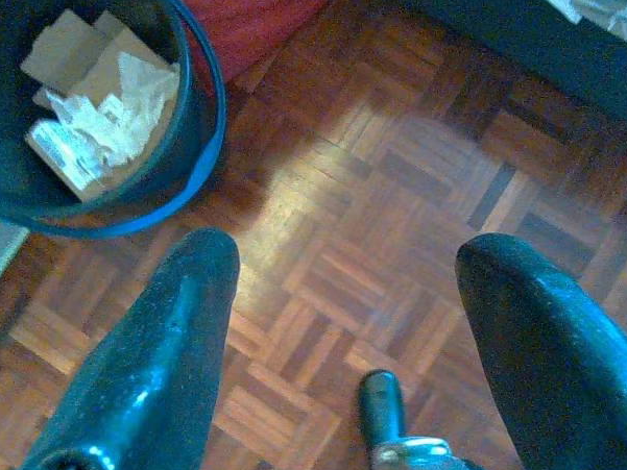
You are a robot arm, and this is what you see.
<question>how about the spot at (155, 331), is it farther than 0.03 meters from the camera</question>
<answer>Yes</answer>
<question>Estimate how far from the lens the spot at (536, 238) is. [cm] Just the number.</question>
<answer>67.1</answer>
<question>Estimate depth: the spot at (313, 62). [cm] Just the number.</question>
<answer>71.6</answer>
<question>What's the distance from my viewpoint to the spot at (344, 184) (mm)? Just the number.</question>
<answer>697</answer>
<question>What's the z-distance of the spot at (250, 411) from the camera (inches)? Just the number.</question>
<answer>27.2</answer>
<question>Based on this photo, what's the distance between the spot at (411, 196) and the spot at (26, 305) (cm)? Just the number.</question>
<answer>70.4</answer>
